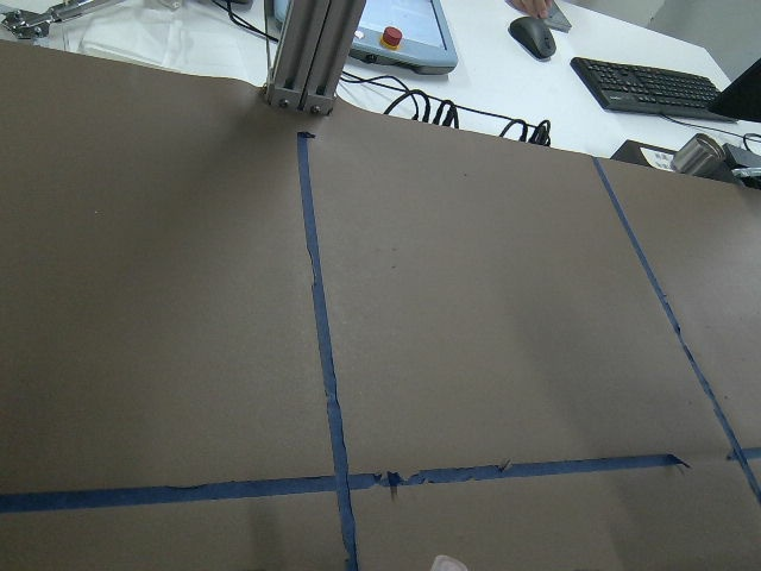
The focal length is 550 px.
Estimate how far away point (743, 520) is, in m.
0.476
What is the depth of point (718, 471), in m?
0.498
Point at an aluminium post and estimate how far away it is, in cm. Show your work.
Pixel: (313, 54)
Endpoints: (278, 41), (344, 60)
Apparent size = √((344 − 278)² + (60 − 41)²) = 69 px
Actual size ≈ 6.4 cm
Depth = focal length × actual size ÷ apparent size = 550 × 6.4 ÷ 69 = 51.0 cm
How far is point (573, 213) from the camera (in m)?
0.643
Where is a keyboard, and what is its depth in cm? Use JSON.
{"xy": [647, 86], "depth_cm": 113.0}
